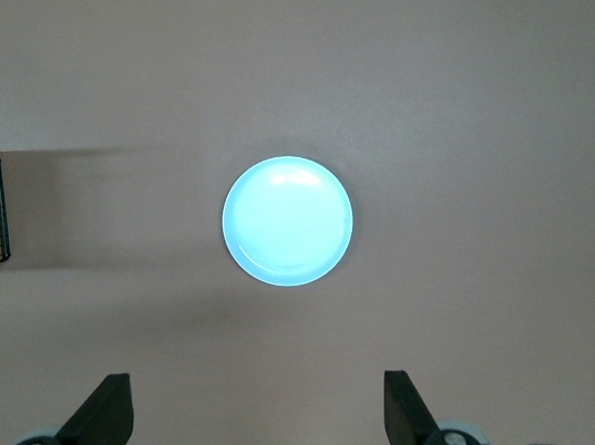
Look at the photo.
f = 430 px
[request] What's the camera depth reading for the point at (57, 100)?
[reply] 59.7 cm
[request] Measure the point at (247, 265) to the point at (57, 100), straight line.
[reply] 35.9 cm
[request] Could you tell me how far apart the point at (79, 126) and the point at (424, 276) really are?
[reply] 54.6 cm
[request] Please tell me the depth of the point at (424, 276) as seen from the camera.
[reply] 63.8 cm
